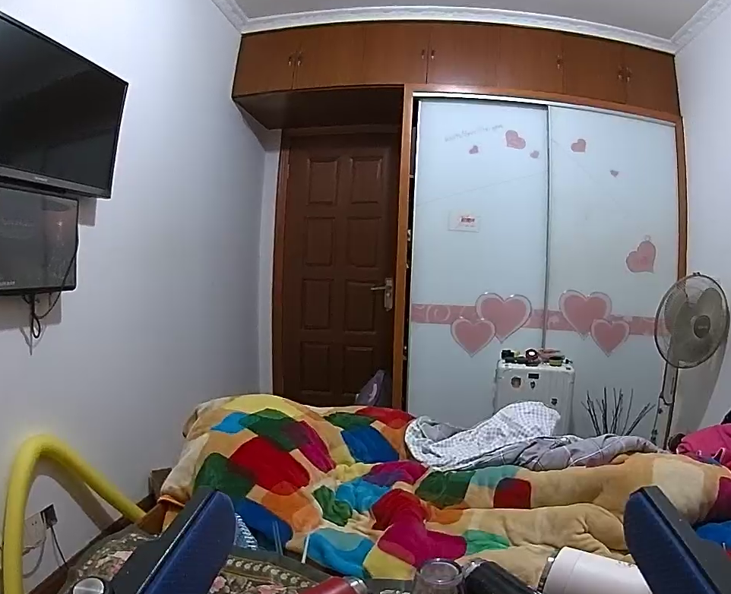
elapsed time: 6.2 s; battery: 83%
Question: The white flask seen at (595, 587) is how far from the camera? Answer in centimeters.
Answer: 40

Question: Quick one: depth of the point at (621, 28)? Answer in centimeters.
Answer: 211

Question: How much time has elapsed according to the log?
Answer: The elapsed time is 6.2 s.

Question: If you measured straight from the colourful patchwork quilt seen at (399, 484) to the fan seen at (690, 317) with a ruler, what would you get? Answer in centimeters.
Answer: 152

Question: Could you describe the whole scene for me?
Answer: This is a bedroom with a rumpled, brightly coloured patchwork quilt spread across the bed. Behind it are a brown wooden door and a wardrobe with pale sliding doors decorated with pink hearts, with a white suitcase and a fan in front. Two dark screens hang on the left wall, and a curved yellow tube rises in the lower left corner.

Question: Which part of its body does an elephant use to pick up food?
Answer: Its trunk

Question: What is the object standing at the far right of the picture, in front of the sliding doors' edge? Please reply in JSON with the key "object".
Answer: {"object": "standing fan"}

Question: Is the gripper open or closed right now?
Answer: It is open.

